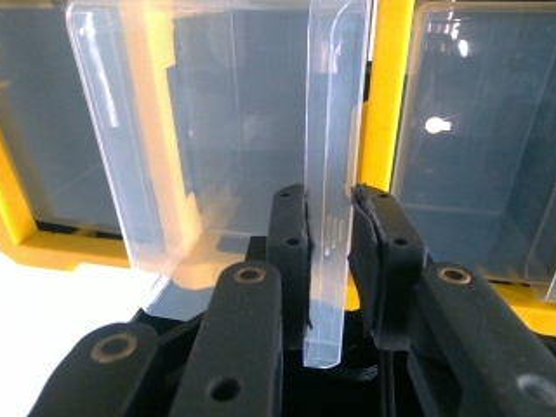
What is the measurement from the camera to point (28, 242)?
21.0 centimetres

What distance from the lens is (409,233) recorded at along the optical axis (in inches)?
3.19

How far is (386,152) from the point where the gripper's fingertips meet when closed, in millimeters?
52

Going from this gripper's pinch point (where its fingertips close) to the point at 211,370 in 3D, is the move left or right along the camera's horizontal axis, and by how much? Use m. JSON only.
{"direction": "left", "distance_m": 0.024}

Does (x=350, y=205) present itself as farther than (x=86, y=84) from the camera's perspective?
No

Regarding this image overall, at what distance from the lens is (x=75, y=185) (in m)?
0.196

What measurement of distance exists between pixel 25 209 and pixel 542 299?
0.261m

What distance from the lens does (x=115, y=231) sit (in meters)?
0.203

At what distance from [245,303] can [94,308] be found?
11.23 inches

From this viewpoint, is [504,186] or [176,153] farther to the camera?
[504,186]

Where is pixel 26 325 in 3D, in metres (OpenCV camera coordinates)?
(-0.161, 0.076, 0.251)

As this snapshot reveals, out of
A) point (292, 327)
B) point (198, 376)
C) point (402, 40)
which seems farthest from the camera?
point (402, 40)

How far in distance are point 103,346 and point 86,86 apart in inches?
4.77

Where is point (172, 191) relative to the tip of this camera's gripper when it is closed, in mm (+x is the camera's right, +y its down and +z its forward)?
(-64, -14, 68)

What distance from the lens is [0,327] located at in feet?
0.770

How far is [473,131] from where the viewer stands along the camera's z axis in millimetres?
201

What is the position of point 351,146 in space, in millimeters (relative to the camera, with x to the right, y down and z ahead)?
(19, -16, 97)

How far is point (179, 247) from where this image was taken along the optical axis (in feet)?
0.627

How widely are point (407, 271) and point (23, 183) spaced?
20.5 cm

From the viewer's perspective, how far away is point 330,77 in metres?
0.091

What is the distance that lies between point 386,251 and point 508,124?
0.537ft

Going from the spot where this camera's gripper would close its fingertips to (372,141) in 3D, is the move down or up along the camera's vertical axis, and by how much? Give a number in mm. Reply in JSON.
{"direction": "up", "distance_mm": 32}

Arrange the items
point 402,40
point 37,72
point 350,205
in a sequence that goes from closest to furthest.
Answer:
point 350,205
point 402,40
point 37,72

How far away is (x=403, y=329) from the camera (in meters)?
0.081

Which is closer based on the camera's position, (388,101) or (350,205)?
(350,205)

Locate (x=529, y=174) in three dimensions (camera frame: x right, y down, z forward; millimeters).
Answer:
(133, -18, 192)

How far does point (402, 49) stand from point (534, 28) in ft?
0.309
